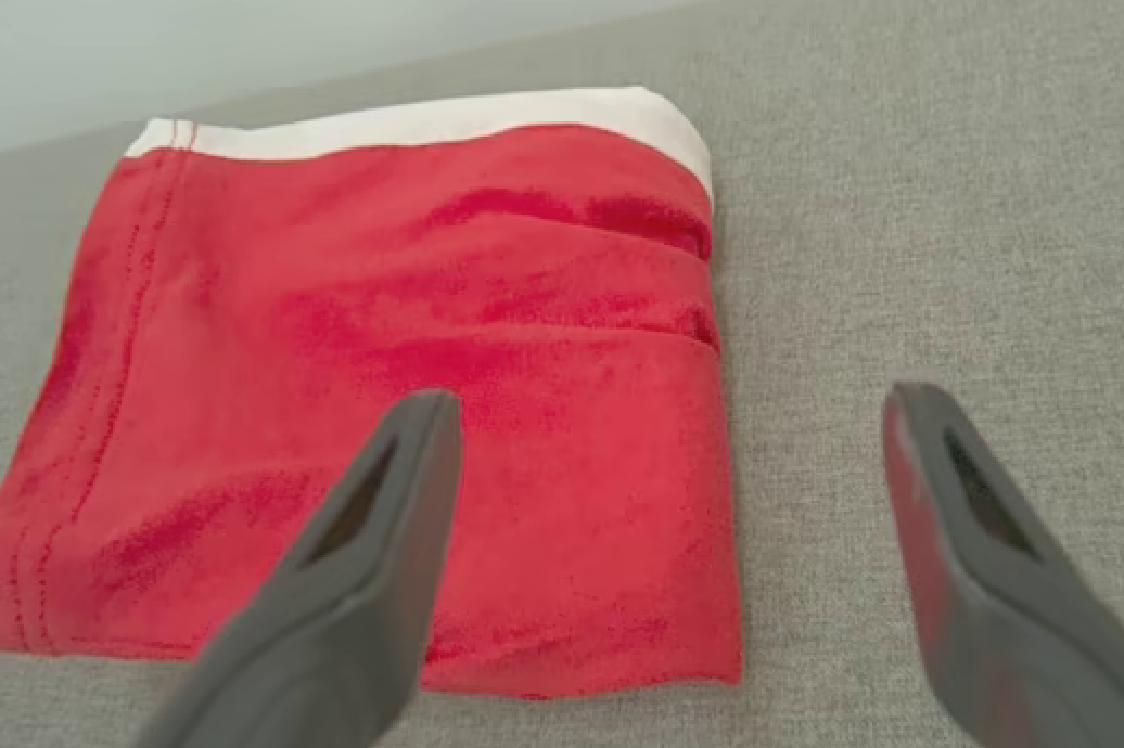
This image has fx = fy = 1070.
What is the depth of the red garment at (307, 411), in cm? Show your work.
Actual size ≈ 15.3 cm
Edges: (25, 431), (720, 382)
Apparent size = √((720 − 25)² + (431 − 382)²) = 697 px
Distance from the camera = focal length × actual size / apparent size = 1070 × 15.3 / 697 = 23.5 cm
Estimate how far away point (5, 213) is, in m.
0.439
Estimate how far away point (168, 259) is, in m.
0.260
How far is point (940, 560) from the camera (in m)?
0.090
